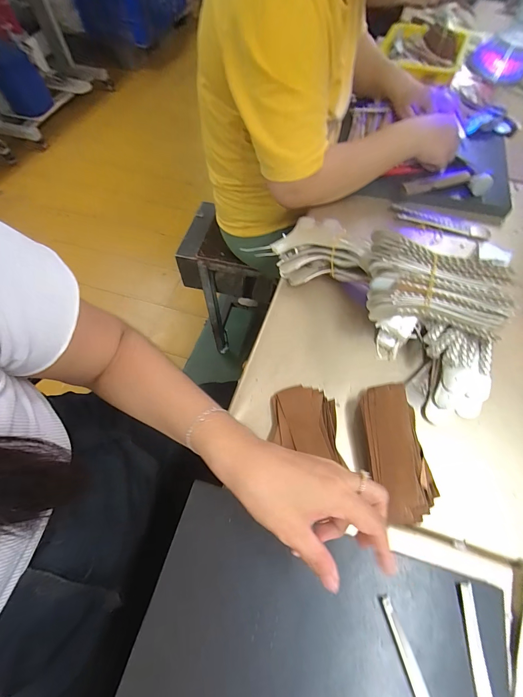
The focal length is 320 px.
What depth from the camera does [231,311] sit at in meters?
1.22

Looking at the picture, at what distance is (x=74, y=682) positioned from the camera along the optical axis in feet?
1.17

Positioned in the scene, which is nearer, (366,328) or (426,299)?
(426,299)

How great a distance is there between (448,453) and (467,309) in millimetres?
169

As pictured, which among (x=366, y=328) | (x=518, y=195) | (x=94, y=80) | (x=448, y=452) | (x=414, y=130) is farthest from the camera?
(x=94, y=80)

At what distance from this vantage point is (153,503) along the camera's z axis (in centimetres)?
40.7

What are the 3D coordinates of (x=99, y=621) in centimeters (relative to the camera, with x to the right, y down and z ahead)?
(-18.1, 30.4, 35.2)

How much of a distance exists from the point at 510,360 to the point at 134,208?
5.820 feet

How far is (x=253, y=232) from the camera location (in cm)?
68.1

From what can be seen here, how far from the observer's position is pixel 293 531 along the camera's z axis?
0.23 meters

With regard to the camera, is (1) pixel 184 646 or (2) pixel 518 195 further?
(2) pixel 518 195

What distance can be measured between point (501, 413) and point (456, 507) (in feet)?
0.41

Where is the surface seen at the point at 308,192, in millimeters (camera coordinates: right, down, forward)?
(74, -247, 500)

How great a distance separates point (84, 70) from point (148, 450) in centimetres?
265.3

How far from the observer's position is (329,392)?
15.72 inches

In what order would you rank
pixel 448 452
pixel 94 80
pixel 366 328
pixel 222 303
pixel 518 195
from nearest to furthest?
1. pixel 448 452
2. pixel 366 328
3. pixel 518 195
4. pixel 222 303
5. pixel 94 80

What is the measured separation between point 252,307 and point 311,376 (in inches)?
31.71

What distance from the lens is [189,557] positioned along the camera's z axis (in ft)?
0.98

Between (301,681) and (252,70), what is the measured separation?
0.67 m

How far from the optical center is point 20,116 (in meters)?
1.82

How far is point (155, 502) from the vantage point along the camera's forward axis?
40.7cm

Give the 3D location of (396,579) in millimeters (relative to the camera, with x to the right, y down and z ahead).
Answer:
(123, 211, 289)

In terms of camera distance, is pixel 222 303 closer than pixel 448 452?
No
